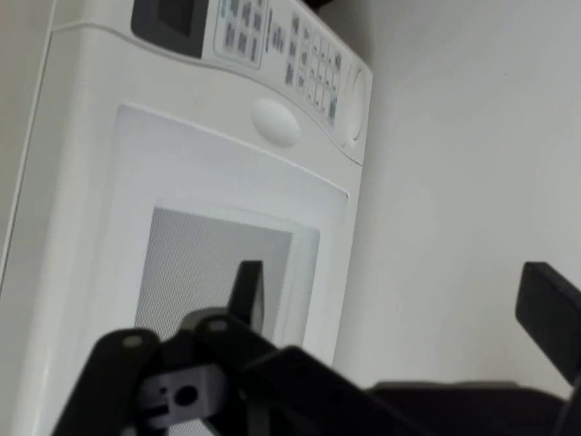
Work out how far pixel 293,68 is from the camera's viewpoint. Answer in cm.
35.9
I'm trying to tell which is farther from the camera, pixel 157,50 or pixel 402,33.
pixel 402,33
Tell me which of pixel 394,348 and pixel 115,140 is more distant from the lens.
pixel 394,348
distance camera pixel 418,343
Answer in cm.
42.6
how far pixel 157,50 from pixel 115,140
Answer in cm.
5.7
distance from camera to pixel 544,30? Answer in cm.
40.1
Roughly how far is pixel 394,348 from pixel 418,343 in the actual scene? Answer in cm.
2.4
